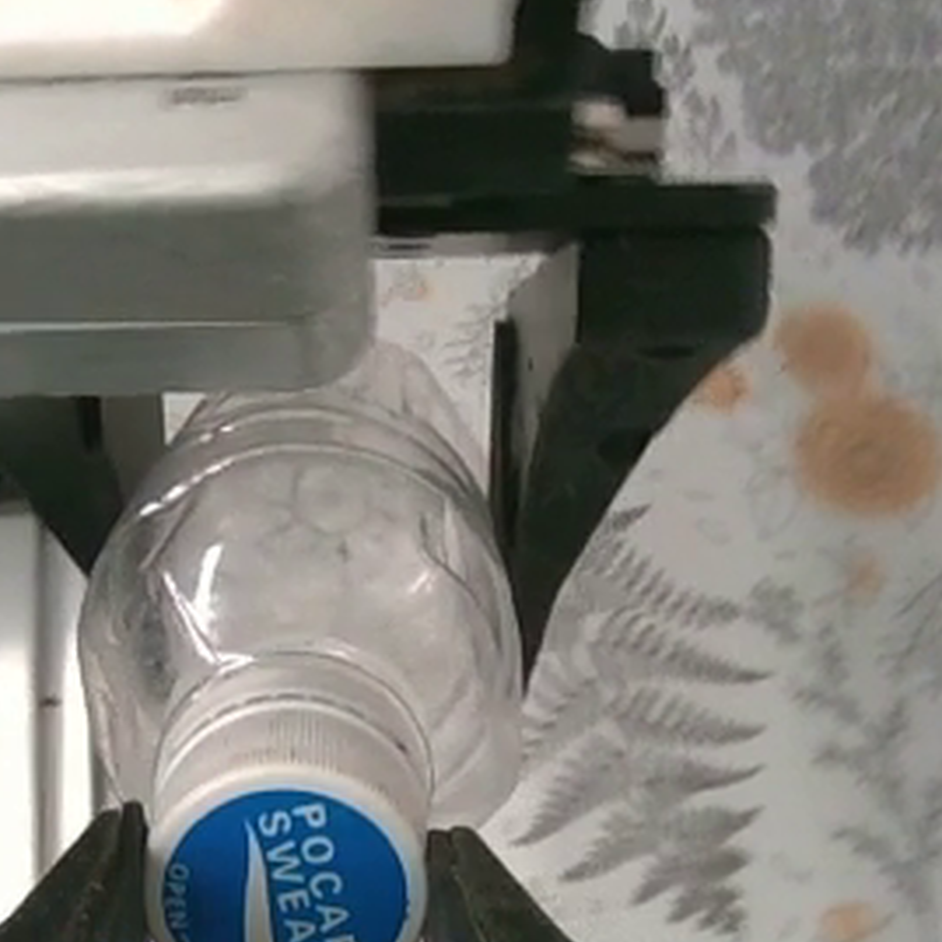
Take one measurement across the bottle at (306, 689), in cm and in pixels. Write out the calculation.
Physical size: about 6.0 cm
Opposite edges: (95, 743), (516, 637)
Apparent size = sqrt((516 - 95)^2 + (743 - 637)^2) = 434 px
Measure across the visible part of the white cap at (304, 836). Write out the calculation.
Physical size: about 2.7 cm
Opposite edges: (152, 836), (425, 836)
Apparent size = 425 - 152 = 273 px
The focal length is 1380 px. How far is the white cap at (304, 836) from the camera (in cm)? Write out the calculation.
Depth = focal length * physical size / apparent size = 1380 * 2.7 / 273 = 13.6 cm
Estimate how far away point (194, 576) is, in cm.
17.6
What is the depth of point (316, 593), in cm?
17.2
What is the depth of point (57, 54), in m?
0.10
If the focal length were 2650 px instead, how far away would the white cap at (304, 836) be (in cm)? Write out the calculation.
Depth = focal length * physical size / apparent size = 2650 * 2.7 / 273 = 26.2 cm
